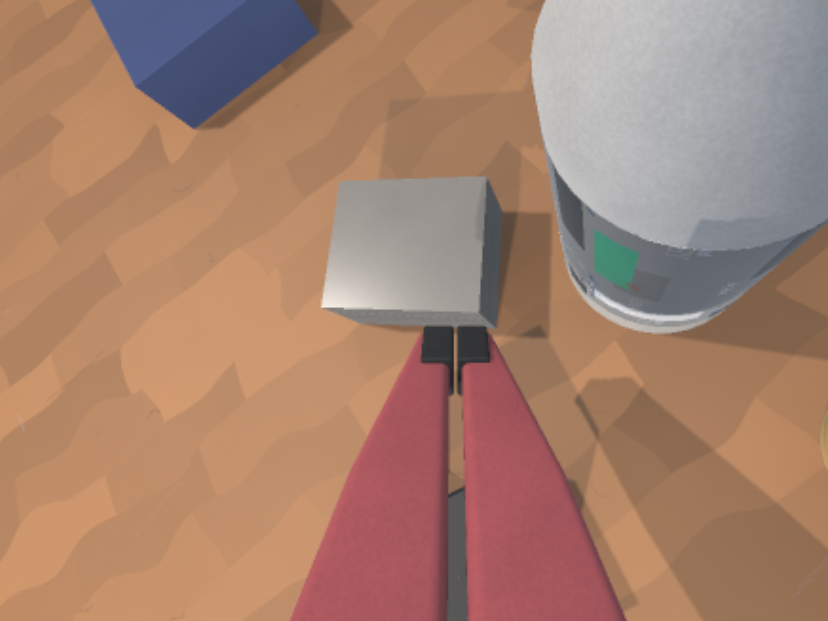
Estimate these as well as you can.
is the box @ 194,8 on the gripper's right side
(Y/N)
N

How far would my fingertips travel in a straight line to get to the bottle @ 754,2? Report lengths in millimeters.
102 mm

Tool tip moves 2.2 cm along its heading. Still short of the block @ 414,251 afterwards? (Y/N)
Y

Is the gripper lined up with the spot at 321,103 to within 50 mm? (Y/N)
N

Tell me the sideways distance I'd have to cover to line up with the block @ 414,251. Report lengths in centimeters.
left 1.4 cm

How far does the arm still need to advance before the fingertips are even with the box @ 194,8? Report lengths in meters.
0.143 m

